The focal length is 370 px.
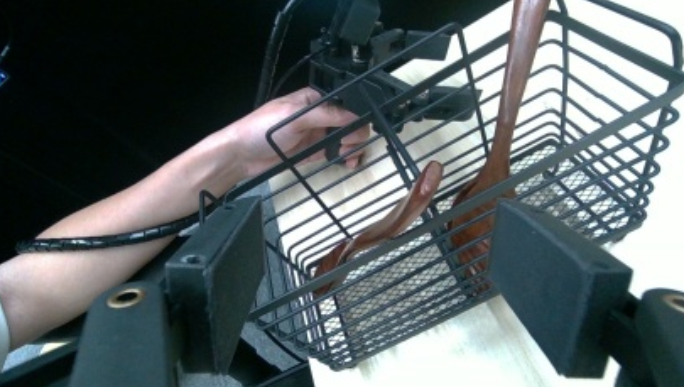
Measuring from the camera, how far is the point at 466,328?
0.239m

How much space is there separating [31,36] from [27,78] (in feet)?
0.358

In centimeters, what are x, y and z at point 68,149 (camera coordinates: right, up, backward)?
(-76.6, 12.3, -101.7)

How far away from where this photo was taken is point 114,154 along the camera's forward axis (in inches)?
44.29

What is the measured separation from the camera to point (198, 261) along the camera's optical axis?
69 mm

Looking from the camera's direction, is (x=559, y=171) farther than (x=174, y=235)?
No

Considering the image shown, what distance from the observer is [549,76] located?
324 millimetres

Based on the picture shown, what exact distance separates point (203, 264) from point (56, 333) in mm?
401

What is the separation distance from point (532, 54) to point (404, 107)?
0.087 metres

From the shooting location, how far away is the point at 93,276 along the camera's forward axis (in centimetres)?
32.0

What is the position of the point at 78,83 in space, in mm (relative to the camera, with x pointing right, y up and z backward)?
(-699, 292, -964)

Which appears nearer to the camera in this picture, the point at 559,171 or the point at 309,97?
the point at 559,171

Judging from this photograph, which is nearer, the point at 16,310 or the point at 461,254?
the point at 461,254

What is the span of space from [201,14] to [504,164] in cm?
91.3

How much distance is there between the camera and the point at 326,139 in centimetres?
20.3

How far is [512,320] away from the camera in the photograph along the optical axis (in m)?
0.230

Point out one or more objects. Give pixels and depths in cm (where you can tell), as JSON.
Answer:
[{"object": "basket", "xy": [575, 117]}, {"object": "long wooden spoon", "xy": [512, 92], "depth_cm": 18.1}]

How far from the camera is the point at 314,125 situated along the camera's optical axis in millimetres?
300
